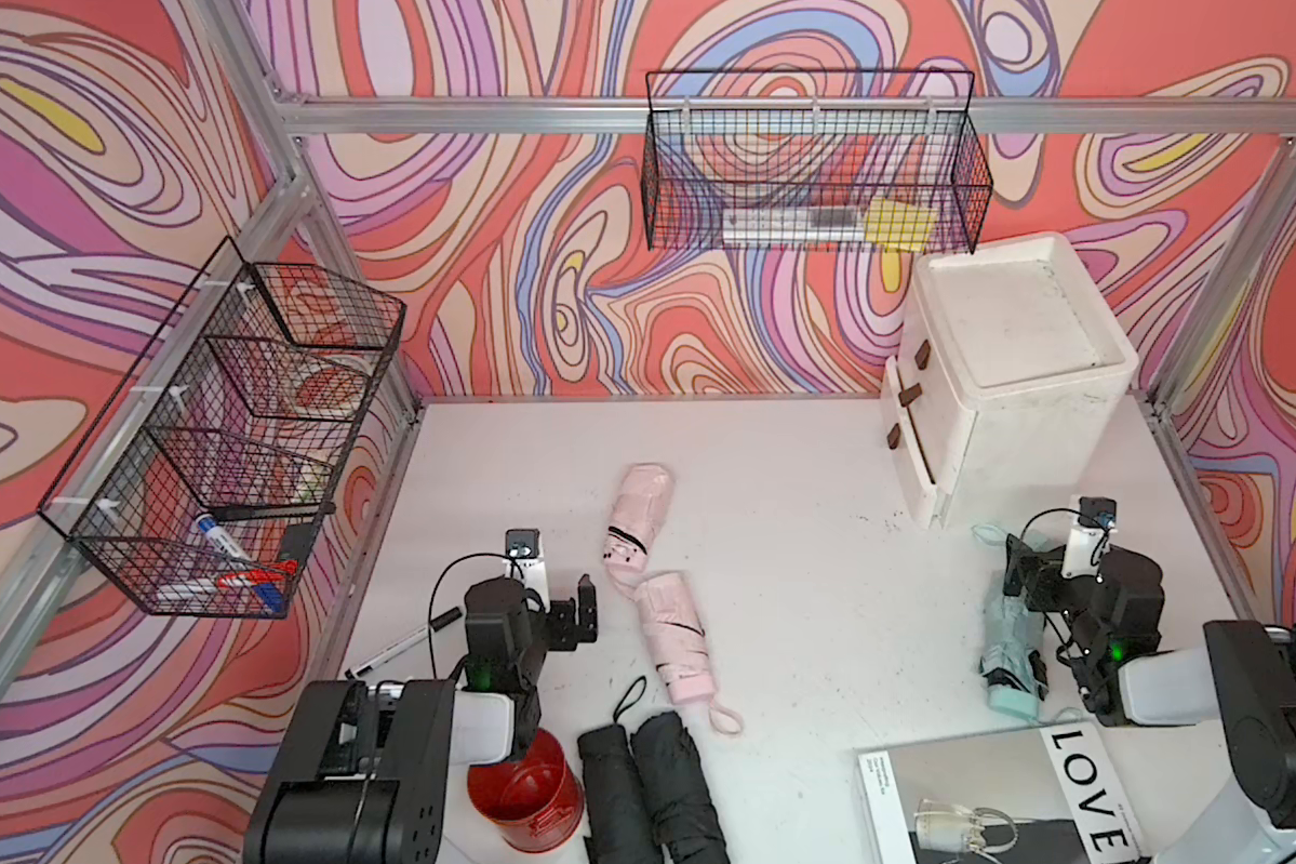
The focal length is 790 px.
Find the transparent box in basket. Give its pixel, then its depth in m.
(816, 224), 0.838 m
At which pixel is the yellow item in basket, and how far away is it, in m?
(887, 217), 0.920 m
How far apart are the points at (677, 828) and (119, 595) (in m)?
0.539
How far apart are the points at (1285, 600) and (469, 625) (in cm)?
97.3
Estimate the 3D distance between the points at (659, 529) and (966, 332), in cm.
47.0
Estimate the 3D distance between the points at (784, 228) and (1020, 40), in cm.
34.7
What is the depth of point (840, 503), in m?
1.108
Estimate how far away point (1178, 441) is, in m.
1.228
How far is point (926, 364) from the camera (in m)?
1.002
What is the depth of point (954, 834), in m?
0.789
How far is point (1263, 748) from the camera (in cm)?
50.0
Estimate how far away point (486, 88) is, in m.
0.908
